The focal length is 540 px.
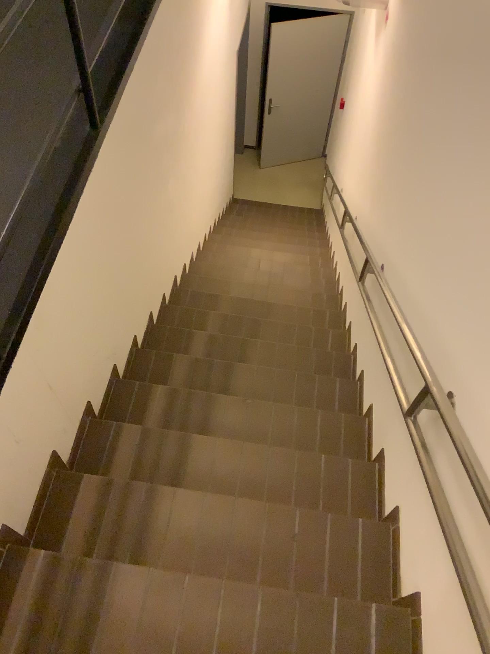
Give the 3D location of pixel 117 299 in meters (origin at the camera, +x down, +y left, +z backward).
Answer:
(-0.09, 0.56, -2.39)

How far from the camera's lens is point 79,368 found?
77.6 inches

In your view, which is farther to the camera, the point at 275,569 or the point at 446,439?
the point at 275,569

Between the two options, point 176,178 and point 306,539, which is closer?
point 306,539

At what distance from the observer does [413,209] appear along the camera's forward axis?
7.00ft

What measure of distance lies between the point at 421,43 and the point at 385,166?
2.10 ft

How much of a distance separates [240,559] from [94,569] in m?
0.46

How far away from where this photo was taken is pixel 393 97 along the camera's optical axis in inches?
114

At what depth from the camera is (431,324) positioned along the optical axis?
5.58ft

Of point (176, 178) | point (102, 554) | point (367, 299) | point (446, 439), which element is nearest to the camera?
point (446, 439)

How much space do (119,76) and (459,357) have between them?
154 centimetres

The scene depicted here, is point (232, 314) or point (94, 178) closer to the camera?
point (94, 178)

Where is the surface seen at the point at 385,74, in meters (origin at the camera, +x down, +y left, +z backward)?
(-1.49, -0.86, -3.28)

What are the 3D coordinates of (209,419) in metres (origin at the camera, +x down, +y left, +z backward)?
(0.43, 0.15, -2.38)

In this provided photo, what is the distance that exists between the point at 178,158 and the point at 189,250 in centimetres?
99

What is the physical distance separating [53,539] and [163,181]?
6.26ft

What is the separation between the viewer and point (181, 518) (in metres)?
1.79

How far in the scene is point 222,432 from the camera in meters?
2.31

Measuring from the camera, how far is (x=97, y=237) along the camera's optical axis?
6.56 ft

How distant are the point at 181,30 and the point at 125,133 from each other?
1.07 metres

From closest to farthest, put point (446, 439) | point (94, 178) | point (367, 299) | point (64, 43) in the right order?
point (446, 439) → point (94, 178) → point (64, 43) → point (367, 299)

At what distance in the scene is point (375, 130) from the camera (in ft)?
11.0

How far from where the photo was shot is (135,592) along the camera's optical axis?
58.6 inches
